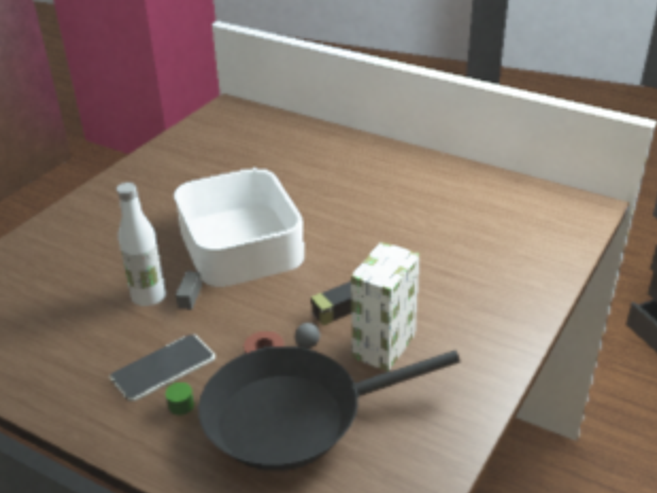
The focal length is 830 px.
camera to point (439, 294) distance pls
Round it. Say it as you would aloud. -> five feet
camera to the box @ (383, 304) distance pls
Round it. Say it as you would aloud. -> four feet
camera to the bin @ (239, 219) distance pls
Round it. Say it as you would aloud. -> six feet
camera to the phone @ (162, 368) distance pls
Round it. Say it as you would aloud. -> four feet
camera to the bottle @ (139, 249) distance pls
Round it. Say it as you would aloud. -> five feet
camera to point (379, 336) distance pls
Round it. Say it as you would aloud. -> four feet
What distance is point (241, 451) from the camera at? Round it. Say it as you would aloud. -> four feet
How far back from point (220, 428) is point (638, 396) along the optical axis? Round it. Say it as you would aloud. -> three feet
